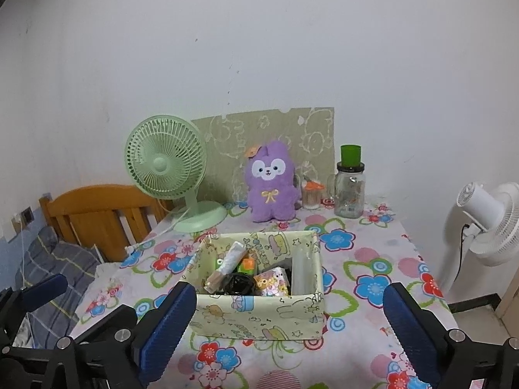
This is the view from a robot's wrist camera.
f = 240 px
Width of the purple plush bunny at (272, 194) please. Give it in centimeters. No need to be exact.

13cm.

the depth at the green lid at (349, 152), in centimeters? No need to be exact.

55cm.

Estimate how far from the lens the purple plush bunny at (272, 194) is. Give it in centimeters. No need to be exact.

61cm.

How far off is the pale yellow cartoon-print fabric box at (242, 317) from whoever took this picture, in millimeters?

280mm.

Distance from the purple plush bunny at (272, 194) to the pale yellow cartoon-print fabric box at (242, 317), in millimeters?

376mm.

